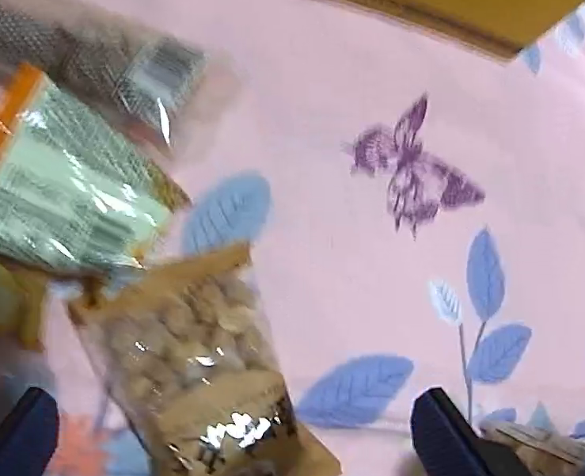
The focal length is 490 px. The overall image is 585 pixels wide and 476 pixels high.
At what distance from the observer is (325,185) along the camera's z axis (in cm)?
20.8

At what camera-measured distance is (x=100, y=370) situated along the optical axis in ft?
0.513

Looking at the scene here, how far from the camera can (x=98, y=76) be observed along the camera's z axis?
15.8cm

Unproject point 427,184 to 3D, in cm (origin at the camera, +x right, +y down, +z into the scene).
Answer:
(6.5, -2.6, 22.8)

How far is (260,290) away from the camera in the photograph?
0.608 ft

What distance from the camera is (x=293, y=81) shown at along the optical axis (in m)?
0.218

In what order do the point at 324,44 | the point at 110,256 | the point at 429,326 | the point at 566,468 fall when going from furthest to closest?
the point at 324,44, the point at 429,326, the point at 566,468, the point at 110,256

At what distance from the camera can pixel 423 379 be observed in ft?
0.657

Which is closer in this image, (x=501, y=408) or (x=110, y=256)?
(x=110, y=256)

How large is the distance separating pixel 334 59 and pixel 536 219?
0.463ft

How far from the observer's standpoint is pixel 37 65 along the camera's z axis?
153mm

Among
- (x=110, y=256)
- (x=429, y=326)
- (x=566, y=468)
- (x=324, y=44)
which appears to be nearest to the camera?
(x=110, y=256)

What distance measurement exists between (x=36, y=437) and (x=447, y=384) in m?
0.171

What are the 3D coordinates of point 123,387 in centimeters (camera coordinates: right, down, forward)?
(-5.8, 5.2, 15.5)

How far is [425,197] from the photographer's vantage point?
0.226 meters

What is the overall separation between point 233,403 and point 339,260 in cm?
7.8

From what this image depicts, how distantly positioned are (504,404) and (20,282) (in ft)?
0.703

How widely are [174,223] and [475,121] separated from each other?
17.5 centimetres

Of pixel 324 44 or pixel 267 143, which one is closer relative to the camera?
pixel 267 143

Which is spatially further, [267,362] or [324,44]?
[324,44]

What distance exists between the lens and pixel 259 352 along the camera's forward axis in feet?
0.534

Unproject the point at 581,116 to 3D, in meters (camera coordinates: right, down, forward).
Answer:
(0.210, -0.087, 0.299)

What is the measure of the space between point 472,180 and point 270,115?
111 mm
